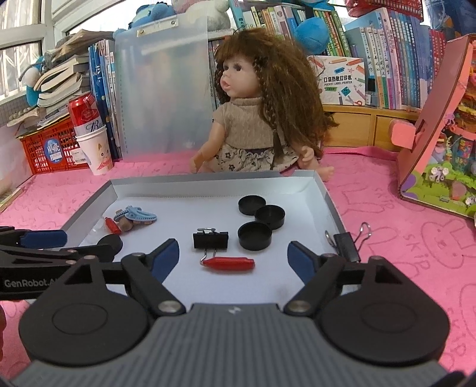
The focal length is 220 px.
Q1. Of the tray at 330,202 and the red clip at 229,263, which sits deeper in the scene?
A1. The tray lies farther out.

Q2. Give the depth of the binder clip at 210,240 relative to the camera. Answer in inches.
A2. Its depth is about 8 inches.

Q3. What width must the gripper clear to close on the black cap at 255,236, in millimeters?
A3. 33 millimeters

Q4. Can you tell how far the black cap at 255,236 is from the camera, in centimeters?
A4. Estimated at 22 centimeters.

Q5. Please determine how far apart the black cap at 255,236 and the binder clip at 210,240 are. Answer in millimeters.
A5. Just about 44 millimeters.

